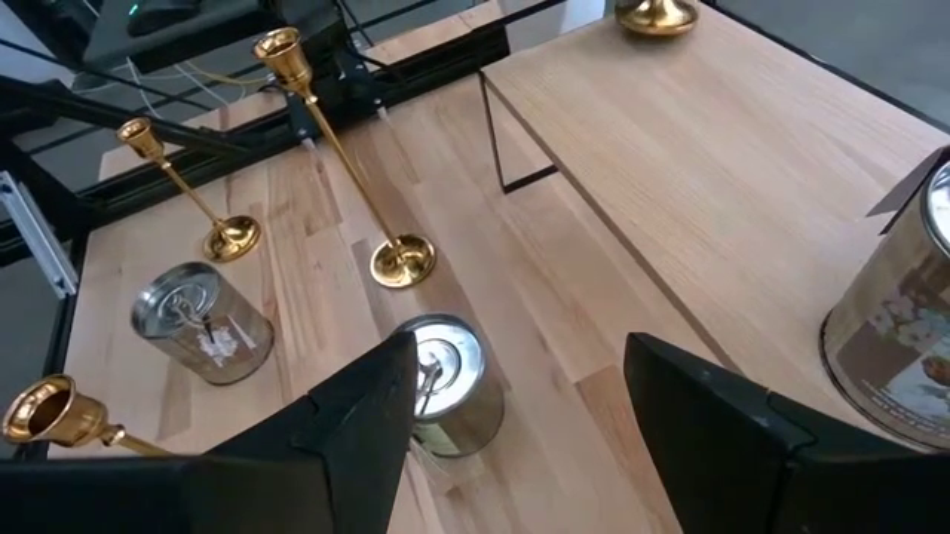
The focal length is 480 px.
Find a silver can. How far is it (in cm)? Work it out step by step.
Position in the image: (196, 318)
Endpoints: (155, 281), (252, 373)
Span in the image = √((252 − 155)² + (373 − 281)²) = 134 px
Real span ≈ 11.3 cm
Distance from the camera = focal length × real span / span in the image = 480 × 11.3 / 134 = 40.5 cm
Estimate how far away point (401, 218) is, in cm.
53.1
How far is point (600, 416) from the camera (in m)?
0.366
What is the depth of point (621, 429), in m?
0.357
